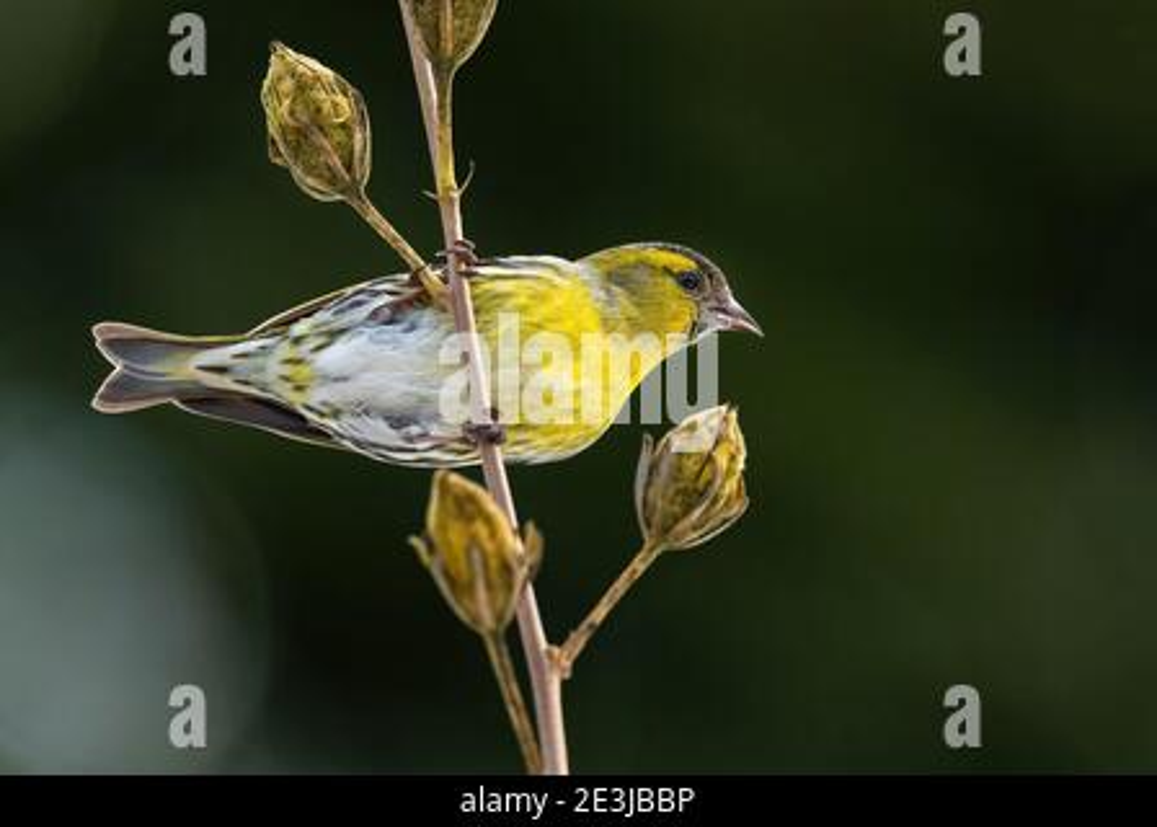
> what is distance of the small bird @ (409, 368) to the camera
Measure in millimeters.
The small bird @ (409, 368) lies at roughly 486 millimeters from the camera.
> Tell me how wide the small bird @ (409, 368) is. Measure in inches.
The width across the small bird @ (409, 368) works out to 1.5 inches.
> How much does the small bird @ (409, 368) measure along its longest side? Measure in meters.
The estimated length of the small bird @ (409, 368) is 0.129 meters.
